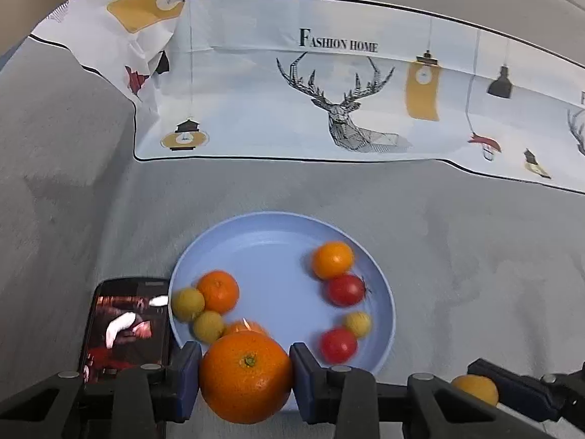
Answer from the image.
Trimming a strip off just one side edge, which side, left or right, would you crop to cut out the red tomato at (345, 289) but keep the small orange at (218, 290)?
A) right B) left
A) right

Would it be a mistake to describe the red tomato at (345, 289) as being to the left of the small orange at (218, 290) in this photo?
A) no B) yes
B) yes

